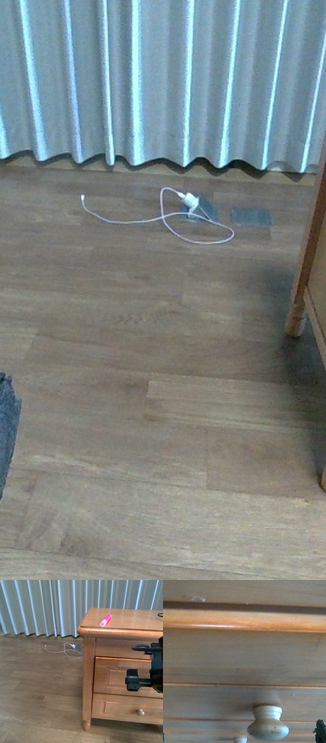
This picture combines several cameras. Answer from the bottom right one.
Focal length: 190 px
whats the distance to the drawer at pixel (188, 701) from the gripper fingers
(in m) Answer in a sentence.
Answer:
The gap between the jaw tips and the drawer at pixel (188, 701) is about 0.031 meters.
